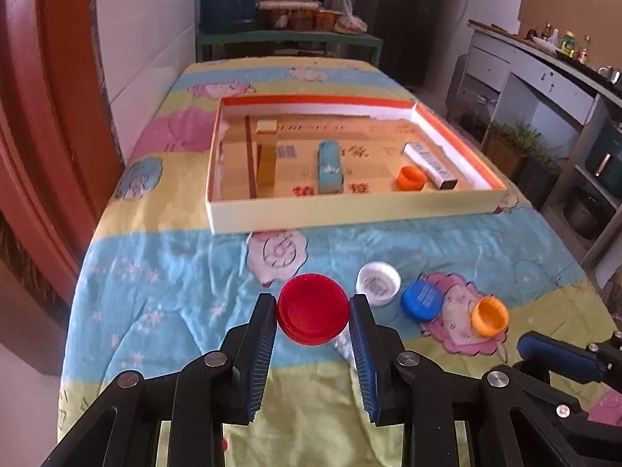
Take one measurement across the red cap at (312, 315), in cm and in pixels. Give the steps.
Physical span: about 3.0 cm
Edges: (312, 273), (312, 345)
Span in the image = 345 - 273 = 72 px
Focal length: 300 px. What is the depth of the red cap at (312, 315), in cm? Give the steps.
Depth = focal length * physical span / span in the image = 300 * 3.0 / 72 = 12.5 cm
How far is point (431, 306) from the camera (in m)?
0.19
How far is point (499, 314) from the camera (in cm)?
19.2
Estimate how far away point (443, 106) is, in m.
2.12
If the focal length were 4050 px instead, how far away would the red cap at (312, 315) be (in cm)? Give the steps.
Depth = focal length * physical span / span in the image = 4050 * 3.0 / 72 = 168.8 cm
